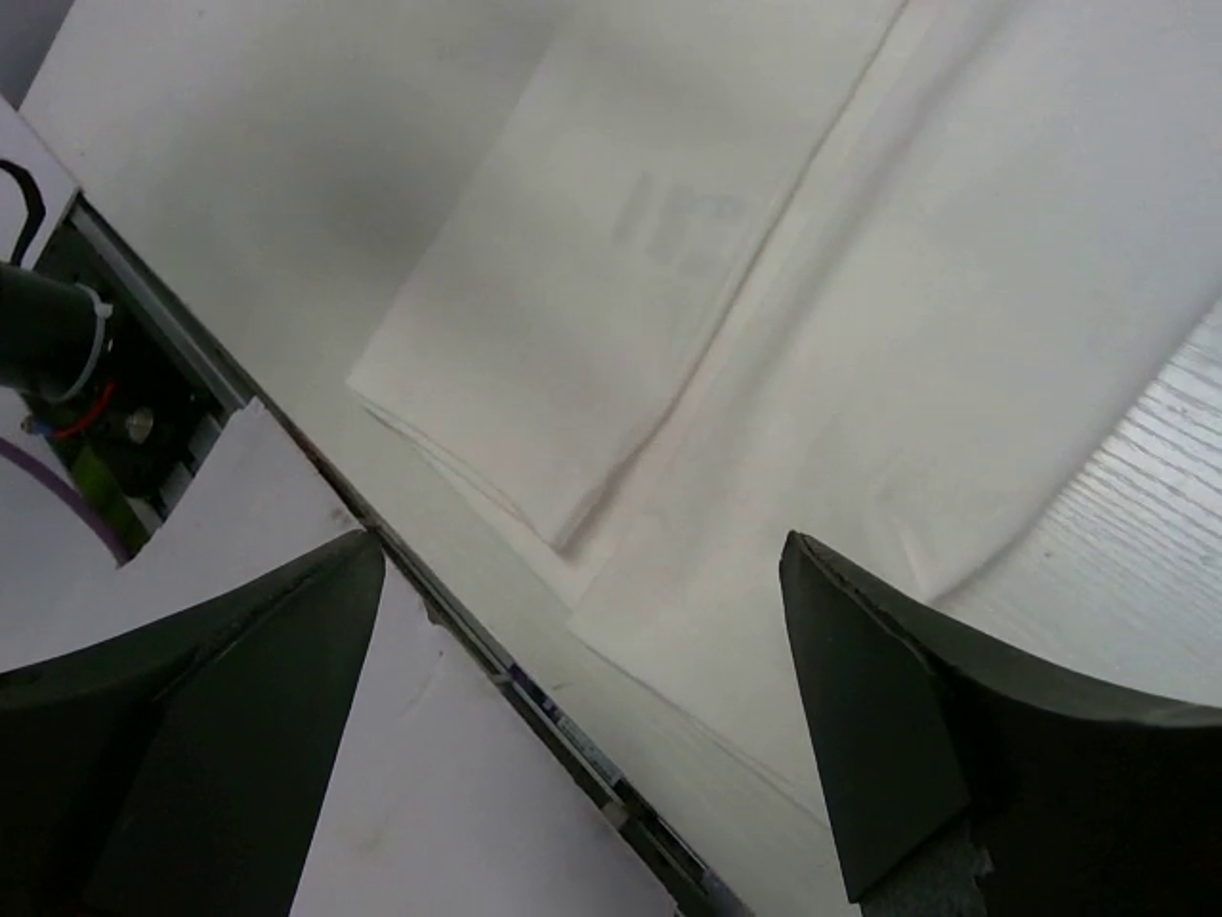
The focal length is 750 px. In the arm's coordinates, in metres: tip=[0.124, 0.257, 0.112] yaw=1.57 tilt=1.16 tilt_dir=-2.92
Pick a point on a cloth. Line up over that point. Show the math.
Cloth: pixel (1003, 266)
Going straight down, the gripper lands at: (733, 583)
Error right in the image ≈ 0.084 m
Error up in the image ≈ 0.086 m
Image right, in the arm's axes = (cos(yaw), sin(yaw)) = (cos(1.57), sin(1.57)) = (0.001, 1.000)
Image up, in the arm's axes = (-sin(yaw), cos(yaw)) = (-1.000, 0.001)
Move = error right * image right + error up * image up = 0.084 * (0.001, 1.000) + 0.086 * (-1.000, 0.001) = (-0.086, 0.084) m
Target = tip + move = (0.124, 0.257) + (-0.086, 0.084) = (0.038, 0.341) m
Length of the move = sqrt((-0.086)^2 + 0.084^2) = 0.120 m
Lined up already (within 0.02 m)? 0.120 >= 0.02, so no
